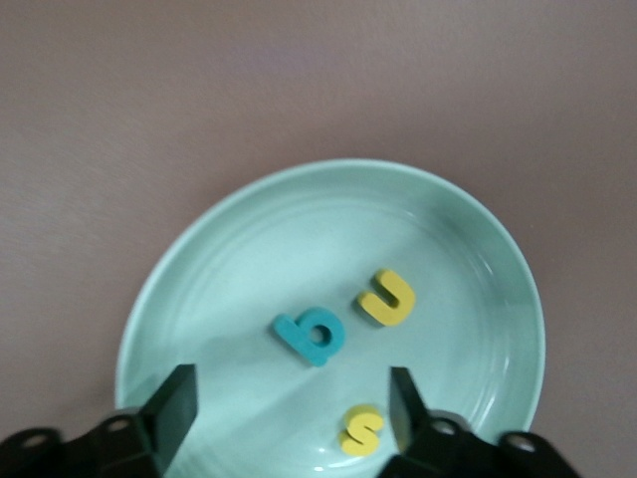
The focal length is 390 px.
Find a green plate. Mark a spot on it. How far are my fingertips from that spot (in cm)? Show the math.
Where the fingertips would meet: pixel (295, 380), depth ≈ 16.4 cm
Green plate: pixel (249, 258), depth ≈ 17.6 cm
Ahead = object depth - fingertip depth = 17.6 - 16.4 = 1.2 cm
Right of the fingertips ≈ -2.2 cm
Down from the fingertips ≈ -5.2 cm
Total distance = √(ahead² + right² + down²) = √(1.2² + (-2.2)² + (-5.2)²) = 5.8 cm
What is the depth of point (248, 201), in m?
0.158
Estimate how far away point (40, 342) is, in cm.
17.0
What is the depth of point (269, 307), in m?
0.183
